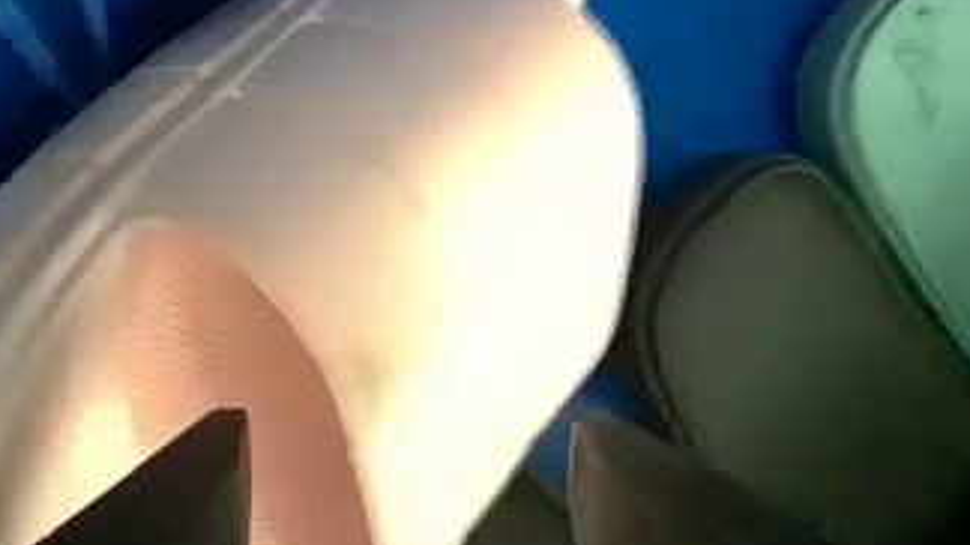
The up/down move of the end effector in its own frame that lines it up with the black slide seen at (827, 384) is 2.9 inches down.
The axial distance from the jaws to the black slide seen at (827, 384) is 6.4 inches.
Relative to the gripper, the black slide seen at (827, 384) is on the right.
